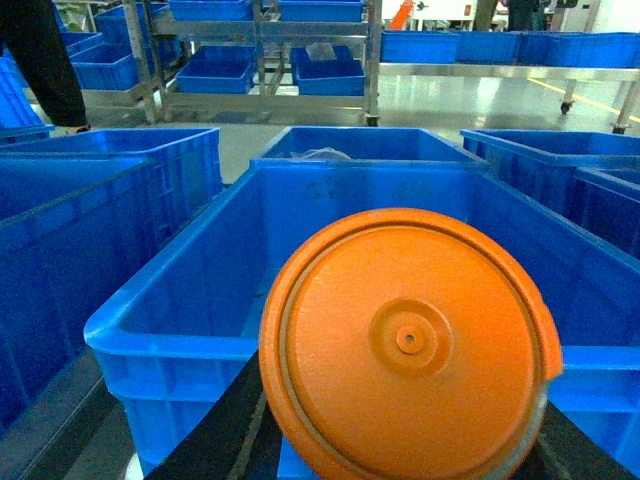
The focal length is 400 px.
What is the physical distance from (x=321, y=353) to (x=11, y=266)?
0.364m

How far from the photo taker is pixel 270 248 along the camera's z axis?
0.591 metres

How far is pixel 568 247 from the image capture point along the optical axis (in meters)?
0.330

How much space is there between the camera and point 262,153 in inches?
24.71

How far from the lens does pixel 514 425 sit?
6.1cm

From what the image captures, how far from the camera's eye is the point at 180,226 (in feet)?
2.504

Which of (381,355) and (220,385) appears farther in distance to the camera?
(220,385)

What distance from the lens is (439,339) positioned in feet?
0.210

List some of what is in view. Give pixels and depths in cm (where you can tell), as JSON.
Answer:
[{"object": "deep blue crate", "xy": [191, 331]}, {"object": "orange cap", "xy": [410, 345], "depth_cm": 6.4}]

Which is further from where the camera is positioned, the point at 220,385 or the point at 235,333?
the point at 235,333

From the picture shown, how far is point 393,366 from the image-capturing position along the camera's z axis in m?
0.064

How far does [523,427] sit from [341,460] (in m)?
0.029

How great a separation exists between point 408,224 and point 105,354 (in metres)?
0.168

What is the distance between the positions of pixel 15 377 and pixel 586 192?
0.681 meters

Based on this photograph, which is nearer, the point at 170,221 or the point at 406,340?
the point at 406,340

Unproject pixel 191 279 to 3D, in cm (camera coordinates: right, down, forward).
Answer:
(-9.9, 2.3, 29.1)

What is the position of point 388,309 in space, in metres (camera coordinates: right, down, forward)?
(0.010, 0.010, 0.064)

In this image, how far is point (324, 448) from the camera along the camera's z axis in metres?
0.061
